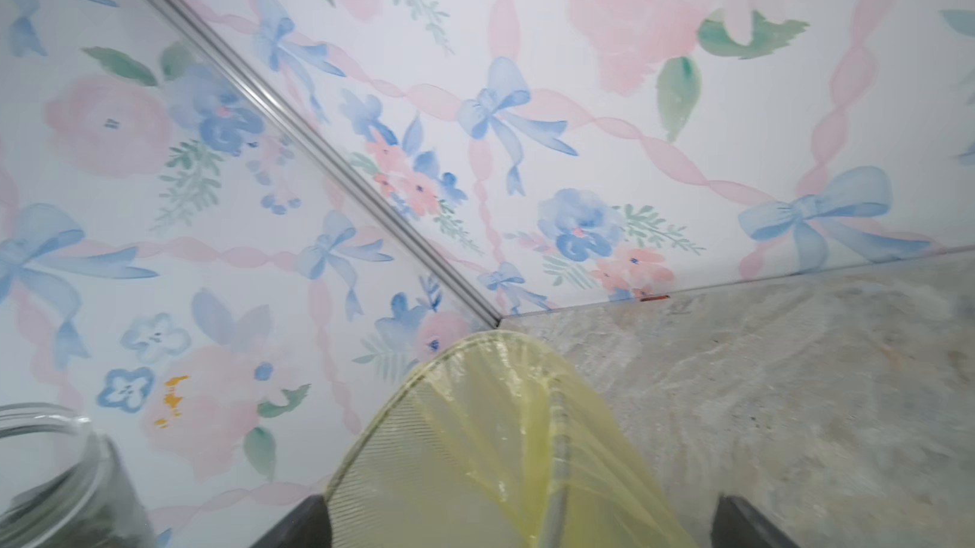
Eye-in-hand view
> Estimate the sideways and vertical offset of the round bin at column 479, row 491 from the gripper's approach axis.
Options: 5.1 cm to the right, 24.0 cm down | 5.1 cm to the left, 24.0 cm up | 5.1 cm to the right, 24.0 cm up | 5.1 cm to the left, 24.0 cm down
5.1 cm to the left, 24.0 cm down
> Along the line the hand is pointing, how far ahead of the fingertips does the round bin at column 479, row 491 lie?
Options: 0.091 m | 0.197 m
0.197 m
